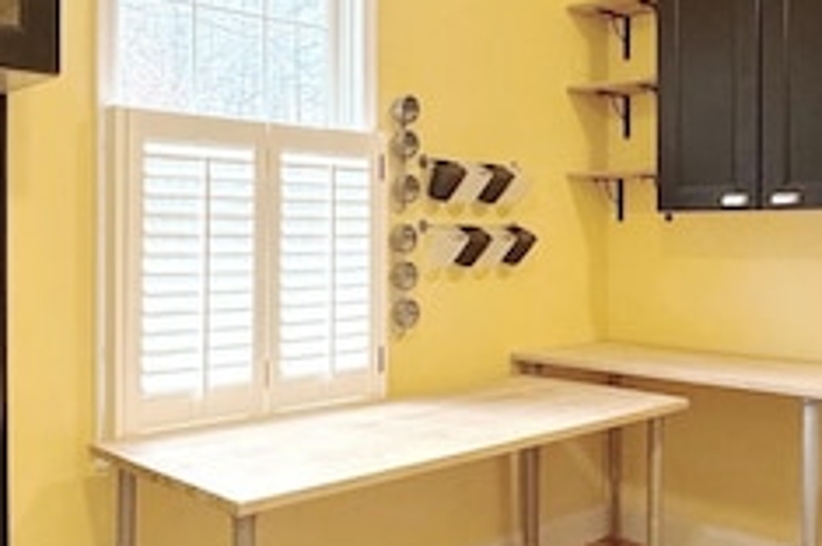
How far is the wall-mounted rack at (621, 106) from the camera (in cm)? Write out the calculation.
Opposite edges: (568, 93), (656, 93)
Actual size ≈ 35.6 cm
Apparent size = 656 - 568 = 88 px
Focal length ≈ 900 px
Depth = focal length × actual size / apparent size = 900 × 35.6 / 88 = 364.1 cm
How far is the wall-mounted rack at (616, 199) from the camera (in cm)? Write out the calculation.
Opposite edges: (569, 178), (654, 178)
Actual size ≈ 35.2 cm
Apparent size = 654 - 569 = 85 px
Depth = focal length × actual size / apparent size = 900 × 35.2 / 85 = 372.7 cm
